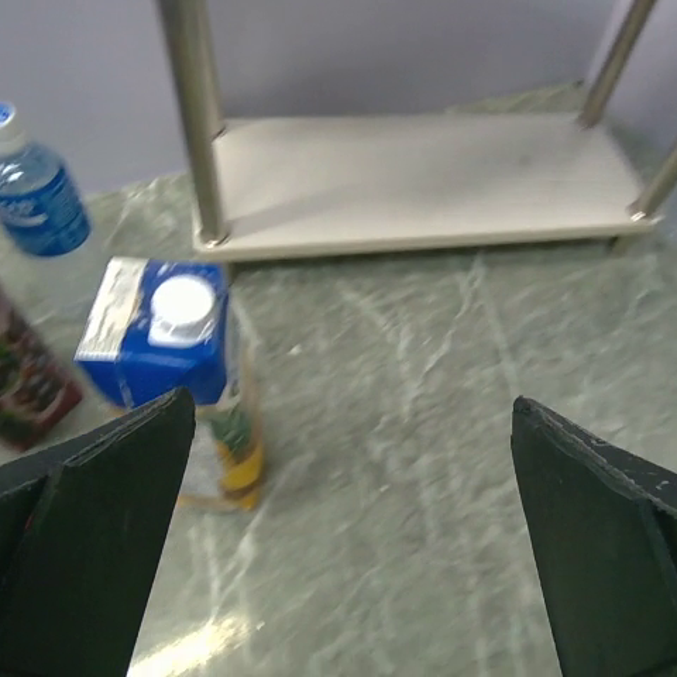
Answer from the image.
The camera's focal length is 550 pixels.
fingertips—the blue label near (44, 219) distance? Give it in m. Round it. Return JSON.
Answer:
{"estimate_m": 0.39}
